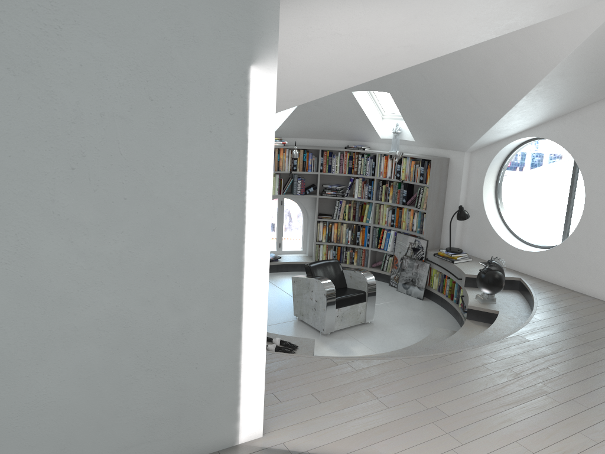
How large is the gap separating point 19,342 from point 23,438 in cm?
49

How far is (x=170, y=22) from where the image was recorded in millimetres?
2464

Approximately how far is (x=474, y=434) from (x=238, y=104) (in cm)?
254

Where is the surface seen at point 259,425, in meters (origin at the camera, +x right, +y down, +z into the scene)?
(-0.26, 1.31, 3.21)

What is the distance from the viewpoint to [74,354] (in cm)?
254

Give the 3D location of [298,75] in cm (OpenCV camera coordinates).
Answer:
(-3, -100, 387)

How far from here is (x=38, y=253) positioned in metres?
2.37

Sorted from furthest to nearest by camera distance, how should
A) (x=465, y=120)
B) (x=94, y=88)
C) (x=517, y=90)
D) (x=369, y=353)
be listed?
(x=465, y=120), (x=369, y=353), (x=517, y=90), (x=94, y=88)

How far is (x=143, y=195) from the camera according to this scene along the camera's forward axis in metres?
2.56

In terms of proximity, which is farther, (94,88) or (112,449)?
(112,449)

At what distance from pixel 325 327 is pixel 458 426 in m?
2.91

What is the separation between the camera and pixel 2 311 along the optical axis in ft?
7.66

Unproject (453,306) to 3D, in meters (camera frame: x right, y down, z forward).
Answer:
(2.05, 1.29, 7.10)

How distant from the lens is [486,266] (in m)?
6.15

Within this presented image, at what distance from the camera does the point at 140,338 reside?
8.85 feet

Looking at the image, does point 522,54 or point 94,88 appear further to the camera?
point 522,54

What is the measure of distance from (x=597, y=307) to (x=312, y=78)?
4.18 m

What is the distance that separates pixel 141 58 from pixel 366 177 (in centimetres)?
607

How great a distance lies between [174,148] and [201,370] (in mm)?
1241

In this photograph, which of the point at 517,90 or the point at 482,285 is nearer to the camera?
the point at 517,90

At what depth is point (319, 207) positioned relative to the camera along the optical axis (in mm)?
8792

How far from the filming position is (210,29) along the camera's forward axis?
101 inches

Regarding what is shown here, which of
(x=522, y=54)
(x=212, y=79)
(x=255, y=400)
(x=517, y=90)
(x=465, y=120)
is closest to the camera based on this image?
(x=212, y=79)
